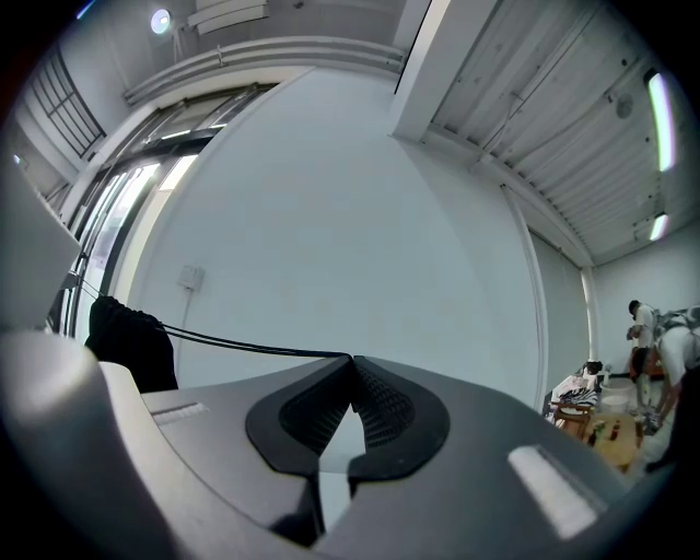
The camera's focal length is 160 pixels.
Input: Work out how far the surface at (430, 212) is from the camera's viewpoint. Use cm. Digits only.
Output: 76.2
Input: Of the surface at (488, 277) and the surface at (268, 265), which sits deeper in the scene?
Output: surface at (488, 277)
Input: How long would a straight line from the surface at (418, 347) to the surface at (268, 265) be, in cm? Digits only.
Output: 62.7
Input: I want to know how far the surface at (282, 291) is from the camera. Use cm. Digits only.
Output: 54.0
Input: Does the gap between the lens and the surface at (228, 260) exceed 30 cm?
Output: Yep.
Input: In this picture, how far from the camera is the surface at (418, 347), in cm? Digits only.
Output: 55.9
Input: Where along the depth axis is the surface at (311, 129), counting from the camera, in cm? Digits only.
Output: 83.1
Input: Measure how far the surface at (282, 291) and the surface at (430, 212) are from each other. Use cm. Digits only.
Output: 77.5
